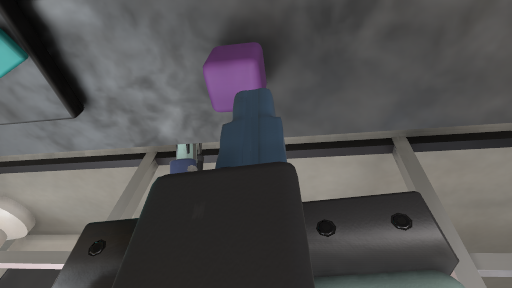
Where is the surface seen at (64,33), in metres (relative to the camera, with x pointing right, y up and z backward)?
(-0.152, 0.088, -0.217)

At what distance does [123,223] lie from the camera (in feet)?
0.258

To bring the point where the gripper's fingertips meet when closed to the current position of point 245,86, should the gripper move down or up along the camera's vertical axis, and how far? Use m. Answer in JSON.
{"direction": "up", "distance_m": 0.020}

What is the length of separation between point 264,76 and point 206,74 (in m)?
0.047

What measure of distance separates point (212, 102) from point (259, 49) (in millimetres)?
51

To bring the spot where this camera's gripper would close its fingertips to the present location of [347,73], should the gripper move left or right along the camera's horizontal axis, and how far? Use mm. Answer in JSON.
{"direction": "right", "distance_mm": 73}

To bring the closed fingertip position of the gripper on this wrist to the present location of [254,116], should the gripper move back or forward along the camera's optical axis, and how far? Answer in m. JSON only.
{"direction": "back", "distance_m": 0.030}

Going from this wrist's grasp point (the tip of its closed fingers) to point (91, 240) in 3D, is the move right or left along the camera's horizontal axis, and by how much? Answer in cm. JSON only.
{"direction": "left", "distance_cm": 4.6}

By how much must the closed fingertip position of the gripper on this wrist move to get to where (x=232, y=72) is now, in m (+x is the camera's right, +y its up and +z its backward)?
(-0.016, 0.028, -0.025)

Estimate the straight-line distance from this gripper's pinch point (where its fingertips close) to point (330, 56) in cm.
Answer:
9.1

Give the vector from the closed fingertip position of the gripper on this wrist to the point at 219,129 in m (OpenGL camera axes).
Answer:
(-0.036, -0.005, -0.108)

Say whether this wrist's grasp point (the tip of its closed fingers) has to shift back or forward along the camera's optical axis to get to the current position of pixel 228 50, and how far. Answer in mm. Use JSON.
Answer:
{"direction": "forward", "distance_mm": 39}

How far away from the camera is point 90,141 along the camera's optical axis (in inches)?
11.45

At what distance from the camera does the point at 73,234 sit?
2.058m

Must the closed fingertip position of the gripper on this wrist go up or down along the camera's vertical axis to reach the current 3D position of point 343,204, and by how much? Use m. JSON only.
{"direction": "down", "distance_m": 0.035}

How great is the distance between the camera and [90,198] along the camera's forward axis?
1742mm

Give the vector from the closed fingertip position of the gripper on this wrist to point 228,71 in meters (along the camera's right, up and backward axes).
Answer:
(-0.019, 0.029, -0.025)

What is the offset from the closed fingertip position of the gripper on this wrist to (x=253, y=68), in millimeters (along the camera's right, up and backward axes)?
(-2, 30, -23)

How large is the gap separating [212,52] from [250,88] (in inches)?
1.61

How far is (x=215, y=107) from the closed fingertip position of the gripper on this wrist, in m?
0.055
